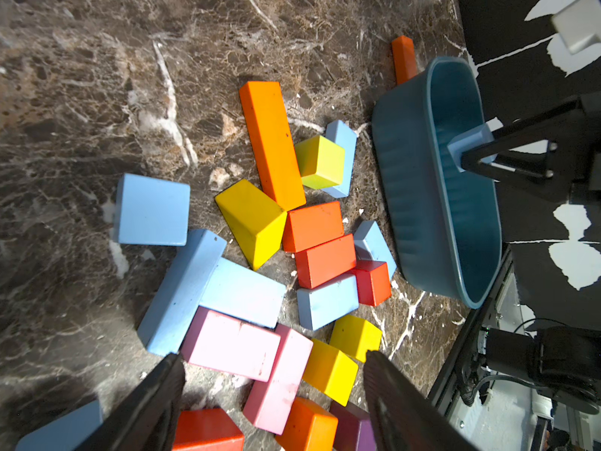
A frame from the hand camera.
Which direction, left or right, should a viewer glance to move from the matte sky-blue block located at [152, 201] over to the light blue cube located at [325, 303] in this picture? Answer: Right.
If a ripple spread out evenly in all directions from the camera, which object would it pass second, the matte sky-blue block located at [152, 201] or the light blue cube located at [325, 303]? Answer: The light blue cube.
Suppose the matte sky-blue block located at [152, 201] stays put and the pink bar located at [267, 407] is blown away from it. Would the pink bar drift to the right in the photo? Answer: Yes.
